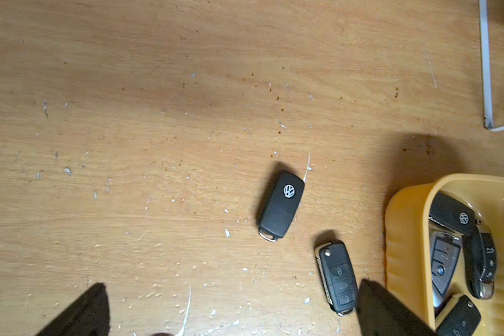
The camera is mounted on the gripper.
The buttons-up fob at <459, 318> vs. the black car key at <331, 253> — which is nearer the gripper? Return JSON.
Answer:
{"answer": "black car key"}
